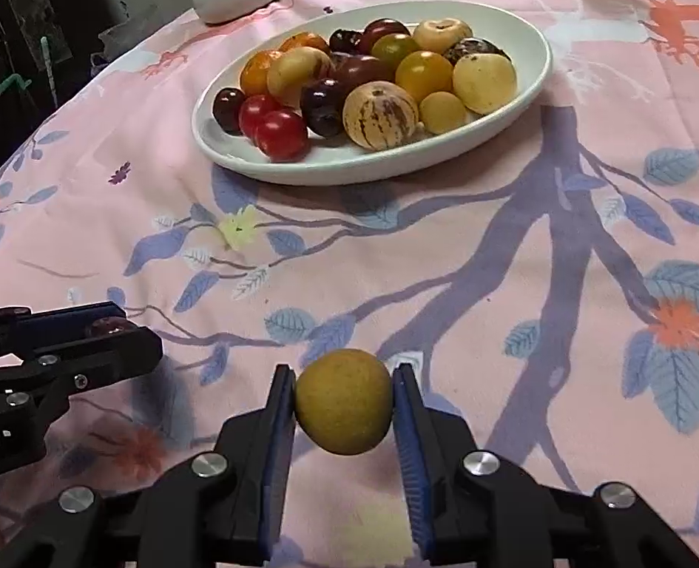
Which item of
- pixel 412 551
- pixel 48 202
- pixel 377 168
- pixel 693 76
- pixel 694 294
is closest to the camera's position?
pixel 412 551

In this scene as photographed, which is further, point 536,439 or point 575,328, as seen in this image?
point 575,328

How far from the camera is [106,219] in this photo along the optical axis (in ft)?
0.987

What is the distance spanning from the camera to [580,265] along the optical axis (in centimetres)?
17.9

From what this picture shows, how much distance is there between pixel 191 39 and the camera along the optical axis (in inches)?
22.72

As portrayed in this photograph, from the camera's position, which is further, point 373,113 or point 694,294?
point 373,113

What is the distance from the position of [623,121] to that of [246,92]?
0.851 feet

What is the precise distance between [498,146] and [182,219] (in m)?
0.196

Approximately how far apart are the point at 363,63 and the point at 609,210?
17.2 cm

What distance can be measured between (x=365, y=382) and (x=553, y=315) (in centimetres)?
9.2

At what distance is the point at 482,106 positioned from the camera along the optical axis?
24.1cm

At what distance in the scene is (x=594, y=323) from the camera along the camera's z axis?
16.1 cm

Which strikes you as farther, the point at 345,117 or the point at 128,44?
the point at 128,44

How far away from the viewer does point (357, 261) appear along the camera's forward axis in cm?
21.5

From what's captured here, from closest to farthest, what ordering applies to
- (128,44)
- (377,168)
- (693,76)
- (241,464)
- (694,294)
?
(241,464) < (694,294) < (377,168) < (693,76) < (128,44)

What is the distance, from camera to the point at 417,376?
170 millimetres

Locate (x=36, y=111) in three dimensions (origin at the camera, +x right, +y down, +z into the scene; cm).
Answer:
(-134.4, -72.4, 151.0)

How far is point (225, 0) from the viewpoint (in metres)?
0.556

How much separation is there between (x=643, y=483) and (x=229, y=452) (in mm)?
128

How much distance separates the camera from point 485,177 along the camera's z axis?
0.745 feet

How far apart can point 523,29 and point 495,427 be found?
28.0 cm

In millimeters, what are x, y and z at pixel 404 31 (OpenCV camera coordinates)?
(42, -190, 304)

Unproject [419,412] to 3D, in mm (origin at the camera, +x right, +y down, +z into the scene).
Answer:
(16, 29, 100)
